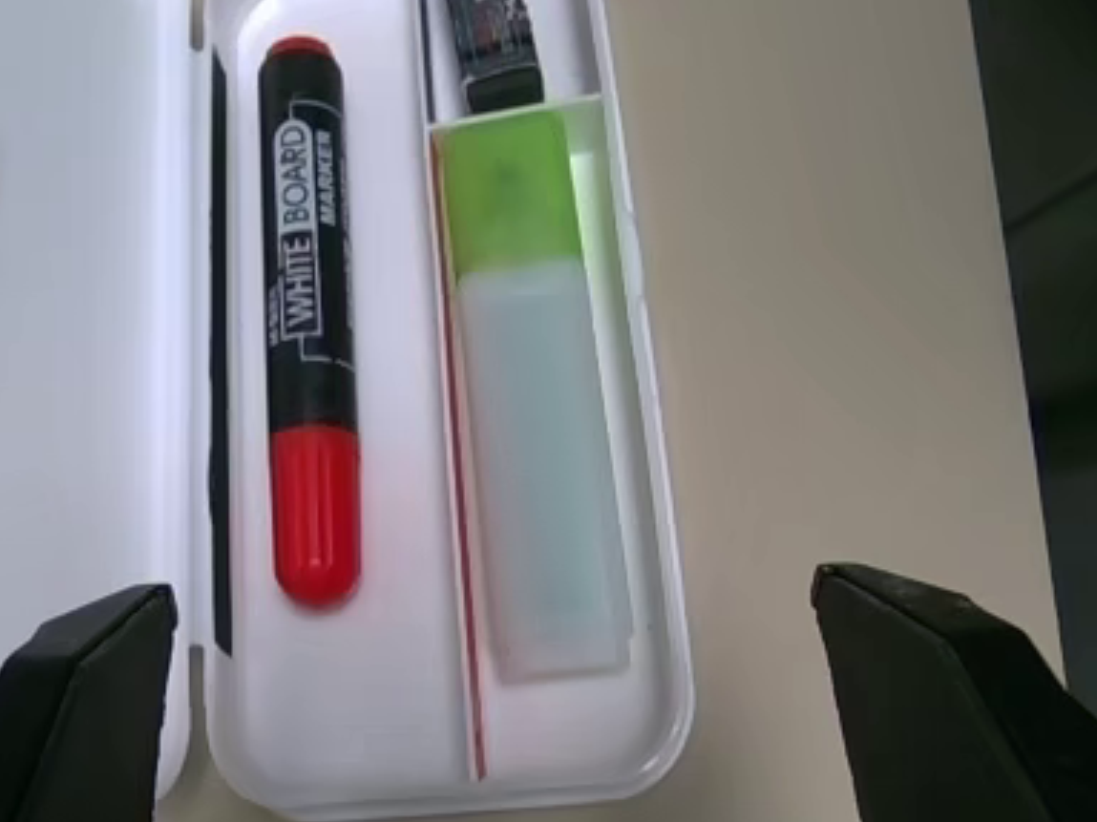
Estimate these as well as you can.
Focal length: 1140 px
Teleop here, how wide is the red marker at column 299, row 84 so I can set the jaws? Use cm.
1.7 centimeters
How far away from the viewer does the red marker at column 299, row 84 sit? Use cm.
23.8 centimeters
